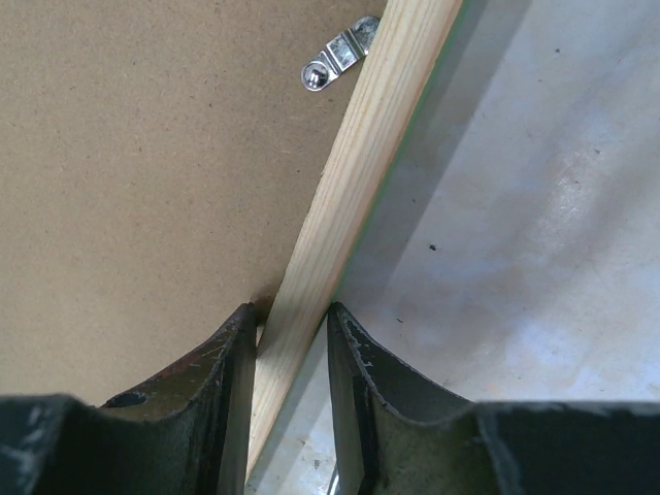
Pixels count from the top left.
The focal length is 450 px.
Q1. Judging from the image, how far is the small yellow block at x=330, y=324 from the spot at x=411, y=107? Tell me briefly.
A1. No small yellow block in view, so I can't say.

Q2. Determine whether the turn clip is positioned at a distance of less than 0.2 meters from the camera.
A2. Yep.

